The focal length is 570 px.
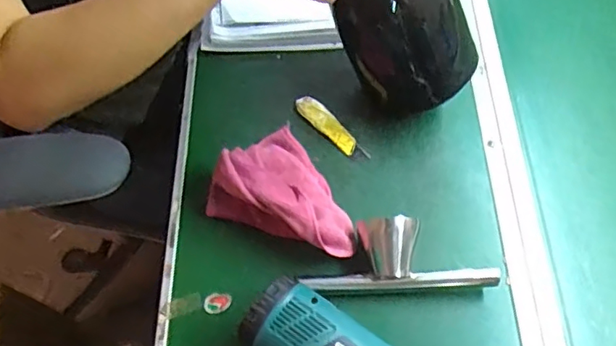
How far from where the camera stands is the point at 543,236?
0.57m

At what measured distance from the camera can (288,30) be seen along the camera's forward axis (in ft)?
2.39

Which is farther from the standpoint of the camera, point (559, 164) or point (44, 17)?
point (559, 164)

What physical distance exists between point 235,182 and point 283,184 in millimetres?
45

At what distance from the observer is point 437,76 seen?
0.60 metres

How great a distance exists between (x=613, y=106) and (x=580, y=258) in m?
0.22

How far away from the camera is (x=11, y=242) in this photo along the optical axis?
1.23 meters

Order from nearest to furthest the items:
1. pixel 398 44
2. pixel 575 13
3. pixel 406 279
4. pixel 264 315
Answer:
pixel 264 315, pixel 406 279, pixel 398 44, pixel 575 13

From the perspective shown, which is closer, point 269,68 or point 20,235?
point 269,68

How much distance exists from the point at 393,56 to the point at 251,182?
19.7cm

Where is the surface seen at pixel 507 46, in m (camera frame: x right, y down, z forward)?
(0.250, -0.159, 0.700)

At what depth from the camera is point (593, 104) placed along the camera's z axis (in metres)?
0.66

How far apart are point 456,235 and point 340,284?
0.14m

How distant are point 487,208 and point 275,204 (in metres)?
0.23

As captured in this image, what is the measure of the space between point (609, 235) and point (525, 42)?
27.3cm

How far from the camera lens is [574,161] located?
61.8 cm

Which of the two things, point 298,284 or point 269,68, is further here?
point 269,68

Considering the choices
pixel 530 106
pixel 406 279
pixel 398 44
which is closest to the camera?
pixel 406 279

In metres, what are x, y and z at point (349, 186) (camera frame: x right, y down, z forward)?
(0.044, 0.014, 0.600)

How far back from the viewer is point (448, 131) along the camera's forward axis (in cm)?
63.5

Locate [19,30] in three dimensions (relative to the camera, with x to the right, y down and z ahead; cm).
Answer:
(-22.8, -11.3, 47.6)

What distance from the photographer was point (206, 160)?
63.2 cm

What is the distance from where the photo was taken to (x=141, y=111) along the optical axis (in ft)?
2.37
